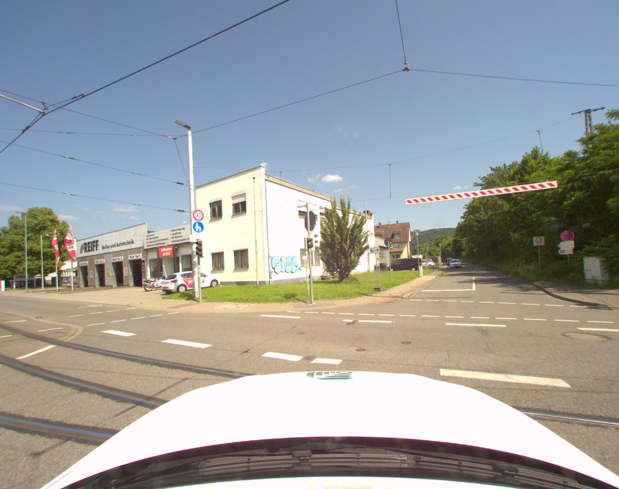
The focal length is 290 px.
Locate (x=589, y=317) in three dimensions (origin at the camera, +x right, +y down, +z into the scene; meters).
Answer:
(7.85, 2.01, 7.42)

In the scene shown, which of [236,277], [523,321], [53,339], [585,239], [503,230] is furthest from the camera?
[503,230]

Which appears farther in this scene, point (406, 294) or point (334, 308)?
point (406, 294)

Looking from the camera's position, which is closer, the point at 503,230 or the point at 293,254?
the point at 293,254

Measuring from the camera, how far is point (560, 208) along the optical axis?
16.5m

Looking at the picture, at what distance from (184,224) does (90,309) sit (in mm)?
10724

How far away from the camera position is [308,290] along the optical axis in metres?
14.1

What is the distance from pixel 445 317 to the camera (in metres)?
8.39

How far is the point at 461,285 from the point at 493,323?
36.3 feet

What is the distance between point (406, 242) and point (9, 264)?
78.4 meters

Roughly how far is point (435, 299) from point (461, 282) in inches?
353

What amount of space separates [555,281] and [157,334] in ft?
62.6

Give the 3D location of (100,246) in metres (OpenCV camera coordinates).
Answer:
(-26.47, 0.40, 37.86)

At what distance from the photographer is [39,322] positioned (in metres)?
11.2

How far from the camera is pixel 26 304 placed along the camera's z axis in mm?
20605

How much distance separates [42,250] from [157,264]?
85.9 ft

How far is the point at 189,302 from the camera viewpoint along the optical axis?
1530 centimetres

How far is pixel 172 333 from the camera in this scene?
300 inches

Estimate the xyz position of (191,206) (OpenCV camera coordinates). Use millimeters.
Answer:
(-6540, -2060, 16537)

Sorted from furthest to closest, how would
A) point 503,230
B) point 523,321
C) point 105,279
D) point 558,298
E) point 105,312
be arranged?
point 105,279
point 503,230
point 105,312
point 558,298
point 523,321

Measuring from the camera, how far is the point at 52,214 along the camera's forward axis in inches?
1909

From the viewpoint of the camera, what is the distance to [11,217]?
2098 inches

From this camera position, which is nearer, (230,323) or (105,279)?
(230,323)
